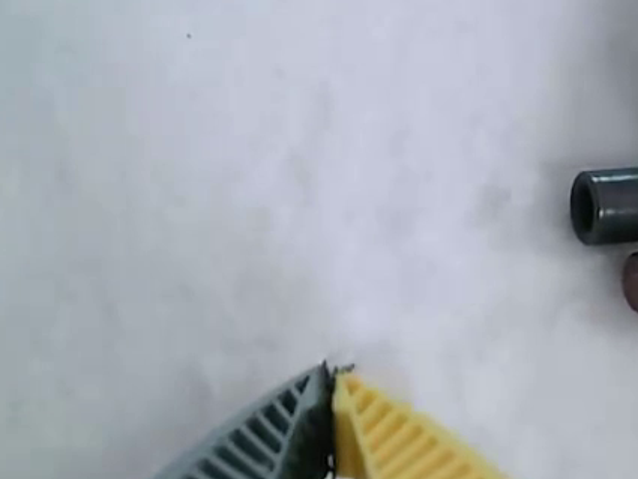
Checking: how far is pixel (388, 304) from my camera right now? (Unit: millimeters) 161 mm
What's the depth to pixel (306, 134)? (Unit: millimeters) 175 mm
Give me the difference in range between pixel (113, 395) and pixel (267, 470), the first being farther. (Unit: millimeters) 54 mm
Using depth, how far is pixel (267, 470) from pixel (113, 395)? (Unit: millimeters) 67 mm
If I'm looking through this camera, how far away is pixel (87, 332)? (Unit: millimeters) 163 mm
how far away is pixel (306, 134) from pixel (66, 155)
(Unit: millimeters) 60 mm
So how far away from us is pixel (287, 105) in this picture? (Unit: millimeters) 177 mm
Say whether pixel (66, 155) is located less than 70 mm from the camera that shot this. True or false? false
